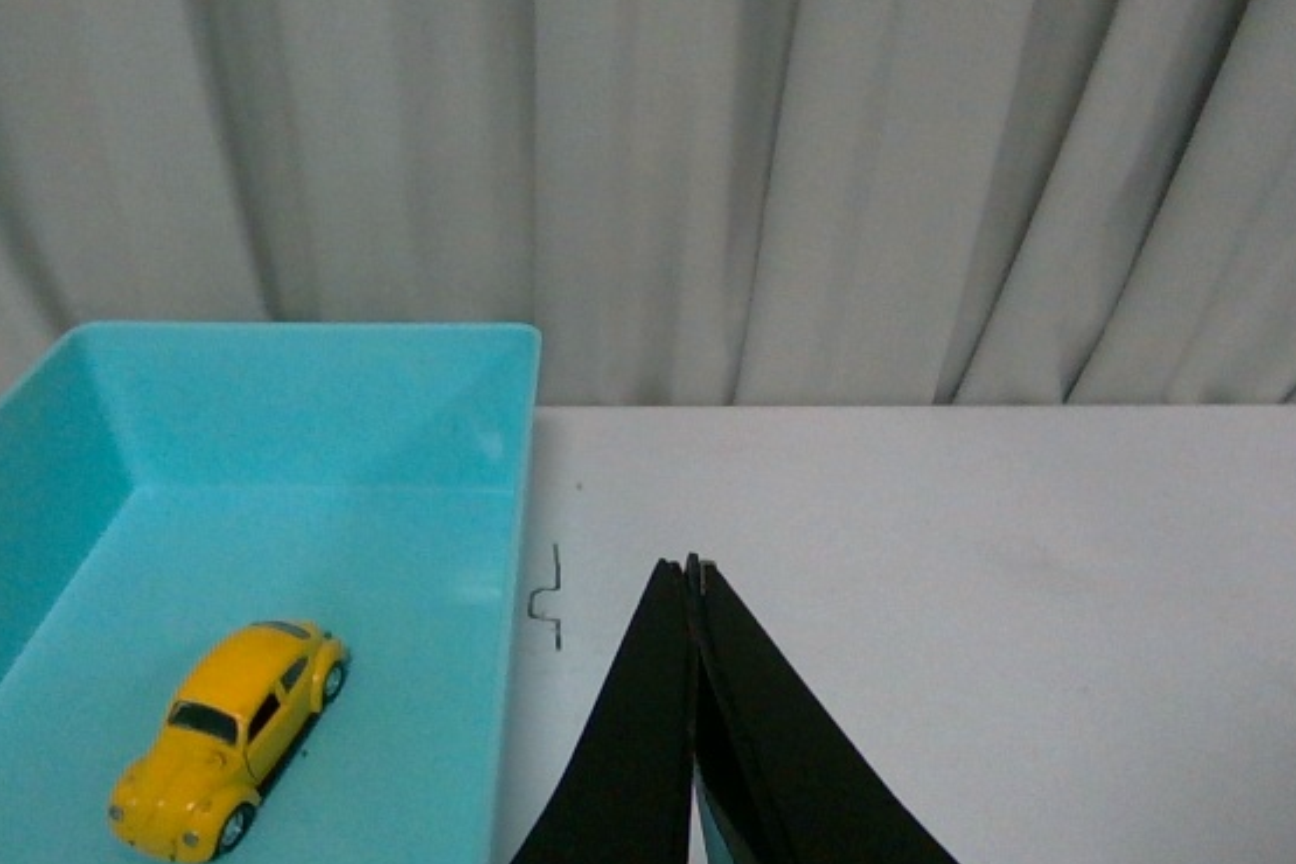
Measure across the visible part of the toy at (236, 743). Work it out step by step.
Real size ≈ 4.9 cm
Opposite edges: (171, 700), (278, 771)
Size in the image = sqrt((278 - 171)^2 + (771 - 700)^2) = 128 px
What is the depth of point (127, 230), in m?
0.524
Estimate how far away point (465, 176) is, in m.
0.512
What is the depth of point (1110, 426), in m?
0.599
